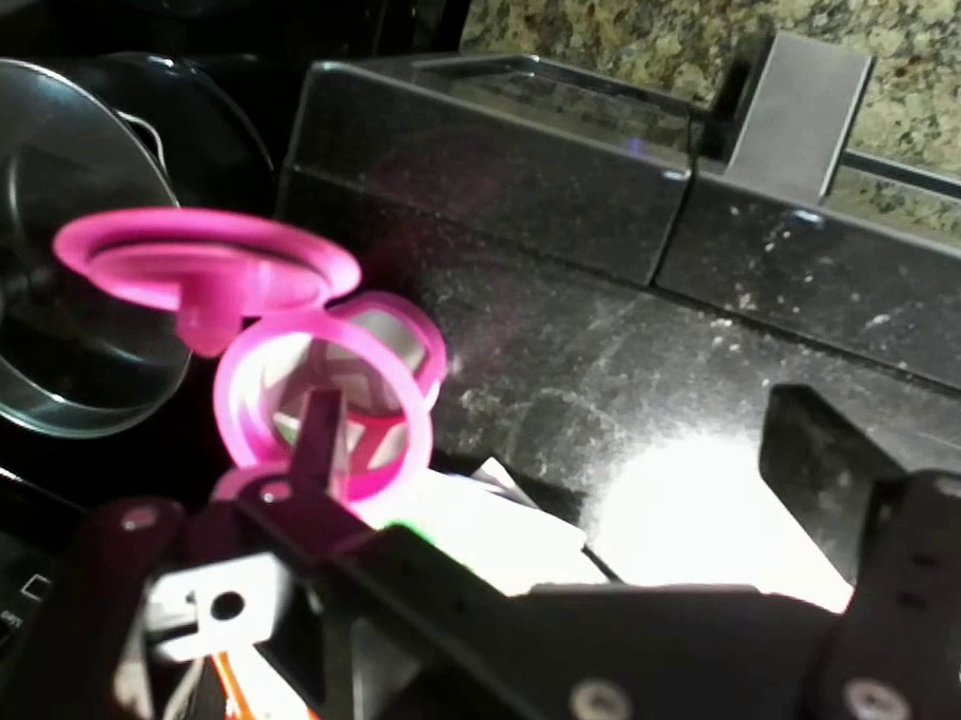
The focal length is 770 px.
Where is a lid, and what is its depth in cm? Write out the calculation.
Location: (8, 157)
Opposite edges: (12, 62), (43, 431)
Apparent span = √((43 - 12)² + (431 - 62)²) = 370 px
Physical span ≈ 20.0 cm
Distance = focal length × physical span / apparent span = 770 × 20.0 / 370 = 41.6 cm
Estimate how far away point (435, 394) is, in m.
0.197
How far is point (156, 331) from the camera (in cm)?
41.4
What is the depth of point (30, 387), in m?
0.458
